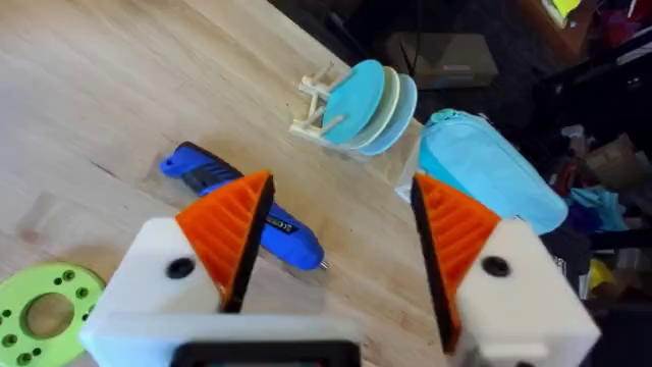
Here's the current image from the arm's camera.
[request] Is the distance from the camera to the light blue bag at (x=489, y=173) greater than the distance to the point at (x=432, y=47)? Reply YES or NO.
[reply] NO
[request] For the point at (x=613, y=19) and the point at (x=598, y=222), which is farther from the camera?
[reply] the point at (x=613, y=19)
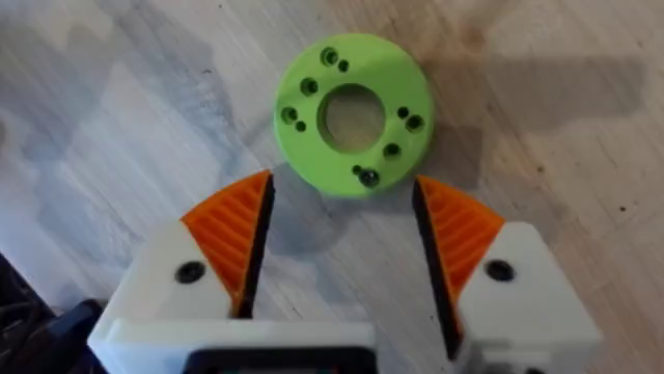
[request] Is the distance from the camera to the point at (x=441, y=341) greater than the distance to the point at (x=415, y=17)? Reply YES or NO.
[reply] YES
[request] For the point at (x=461, y=282) and the bright green disc at (x=399, y=87), which is farther from the camera?
[reply] the bright green disc at (x=399, y=87)
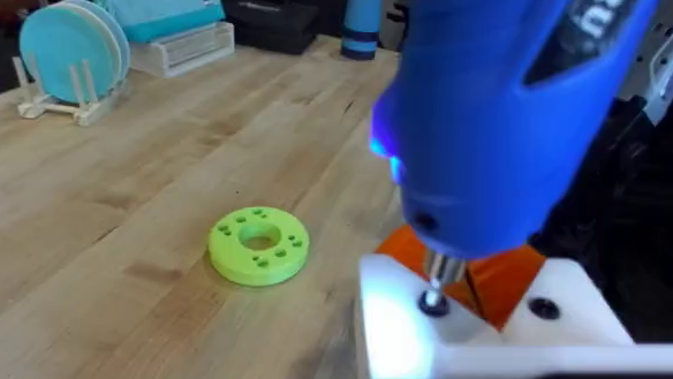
[request] Is the distance from the camera to the point at (x=330, y=166) greater than the distance to the bright green disc at (x=258, y=244)? Reply YES or NO.
[reply] YES
[request] For the point at (x=602, y=45) and the point at (x=108, y=12), which is farther from the camera?
[reply] the point at (x=108, y=12)
